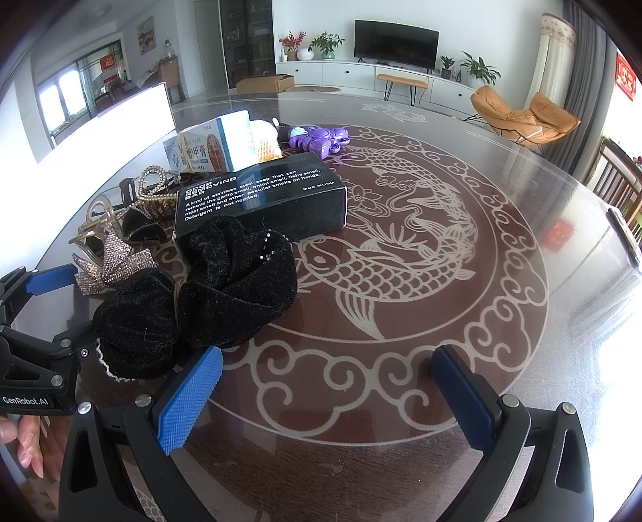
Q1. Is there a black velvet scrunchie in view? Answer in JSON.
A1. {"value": true}

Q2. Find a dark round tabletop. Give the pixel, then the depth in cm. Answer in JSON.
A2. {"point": [501, 305], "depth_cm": 14.5}

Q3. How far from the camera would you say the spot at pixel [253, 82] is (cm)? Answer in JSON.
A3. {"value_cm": 213.8}

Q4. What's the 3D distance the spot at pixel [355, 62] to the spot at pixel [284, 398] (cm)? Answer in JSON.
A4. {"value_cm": 300.0}

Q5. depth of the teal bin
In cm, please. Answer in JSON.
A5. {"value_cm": null}

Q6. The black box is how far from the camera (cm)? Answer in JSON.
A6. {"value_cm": 14.7}

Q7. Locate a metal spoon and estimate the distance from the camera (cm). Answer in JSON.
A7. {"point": null, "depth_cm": null}

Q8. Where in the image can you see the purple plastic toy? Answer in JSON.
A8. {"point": [321, 140]}

